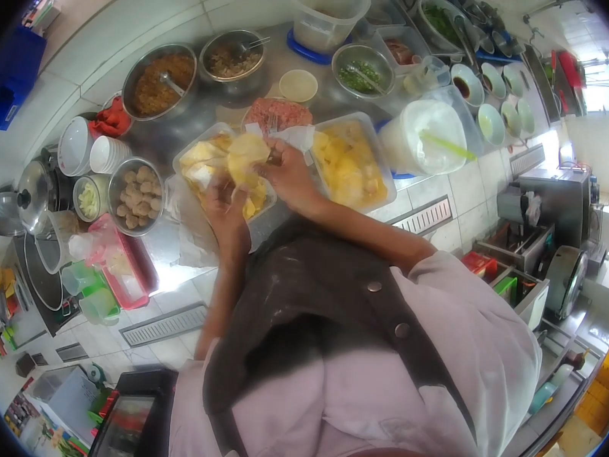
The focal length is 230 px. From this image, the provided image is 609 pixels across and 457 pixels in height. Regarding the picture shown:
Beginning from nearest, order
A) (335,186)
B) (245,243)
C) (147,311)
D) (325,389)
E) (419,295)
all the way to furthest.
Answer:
(325,389), (419,295), (245,243), (335,186), (147,311)

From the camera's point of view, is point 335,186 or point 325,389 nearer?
point 325,389

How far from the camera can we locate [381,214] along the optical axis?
5.109 ft

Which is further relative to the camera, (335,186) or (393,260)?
(335,186)

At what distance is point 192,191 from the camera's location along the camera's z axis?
20.22 inches

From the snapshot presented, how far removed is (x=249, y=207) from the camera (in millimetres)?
550

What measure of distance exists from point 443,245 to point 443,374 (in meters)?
1.887

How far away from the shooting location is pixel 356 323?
183 mm

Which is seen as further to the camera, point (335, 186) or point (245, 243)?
point (335, 186)

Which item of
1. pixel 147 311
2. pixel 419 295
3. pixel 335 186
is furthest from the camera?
pixel 147 311

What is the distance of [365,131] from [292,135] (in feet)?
0.649

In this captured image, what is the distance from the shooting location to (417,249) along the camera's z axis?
36.5 cm

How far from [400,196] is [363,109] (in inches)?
45.35

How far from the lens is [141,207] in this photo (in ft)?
1.574

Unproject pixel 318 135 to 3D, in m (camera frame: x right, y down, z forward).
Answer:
(0.032, -0.222, 0.530)

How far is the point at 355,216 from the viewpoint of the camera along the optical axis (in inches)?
14.75

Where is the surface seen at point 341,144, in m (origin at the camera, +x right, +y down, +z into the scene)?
(0.091, -0.210, 0.552)

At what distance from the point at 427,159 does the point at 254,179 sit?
348 millimetres

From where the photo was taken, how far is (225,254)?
37.2cm

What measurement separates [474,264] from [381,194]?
4.726 feet

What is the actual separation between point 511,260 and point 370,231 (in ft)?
5.890

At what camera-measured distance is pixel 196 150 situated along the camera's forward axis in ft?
1.626

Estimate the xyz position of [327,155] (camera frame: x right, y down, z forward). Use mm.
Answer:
(53, -174, 539)
